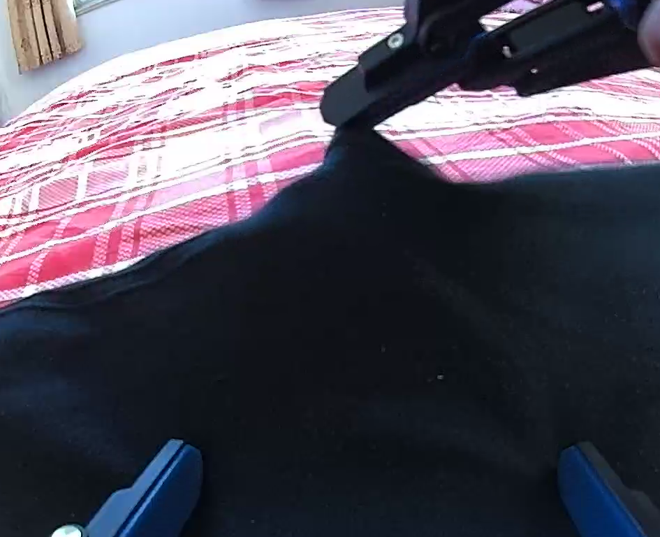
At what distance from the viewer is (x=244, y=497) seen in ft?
0.295

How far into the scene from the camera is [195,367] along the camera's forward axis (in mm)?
114

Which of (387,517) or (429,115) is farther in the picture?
(429,115)

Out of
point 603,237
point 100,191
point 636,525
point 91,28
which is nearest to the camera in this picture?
point 636,525

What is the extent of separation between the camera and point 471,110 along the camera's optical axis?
0.278 metres

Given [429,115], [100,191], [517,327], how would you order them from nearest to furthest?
[517,327]
[100,191]
[429,115]

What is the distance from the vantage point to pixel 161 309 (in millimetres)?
128

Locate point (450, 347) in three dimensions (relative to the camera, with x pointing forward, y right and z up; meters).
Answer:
(0.112, 0.033, -0.021)

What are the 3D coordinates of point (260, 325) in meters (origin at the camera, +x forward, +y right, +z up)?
(0.121, -0.020, -0.016)

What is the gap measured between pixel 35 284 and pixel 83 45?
2136 millimetres

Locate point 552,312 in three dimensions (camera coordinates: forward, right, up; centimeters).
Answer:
(11.7, 6.7, -1.2)

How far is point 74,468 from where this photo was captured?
9.2 centimetres

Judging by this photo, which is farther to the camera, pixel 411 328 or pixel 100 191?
pixel 100 191

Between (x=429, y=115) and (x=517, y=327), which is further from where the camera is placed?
(x=429, y=115)

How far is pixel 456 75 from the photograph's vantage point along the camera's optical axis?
0.475 ft

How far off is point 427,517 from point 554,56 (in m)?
0.148

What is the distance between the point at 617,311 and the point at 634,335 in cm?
1.0

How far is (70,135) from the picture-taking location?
376 mm

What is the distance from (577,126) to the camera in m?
0.248

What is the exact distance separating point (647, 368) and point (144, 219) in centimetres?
21.2

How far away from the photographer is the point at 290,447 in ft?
0.320

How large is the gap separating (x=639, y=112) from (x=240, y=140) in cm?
32.7

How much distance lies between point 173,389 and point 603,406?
0.119 meters
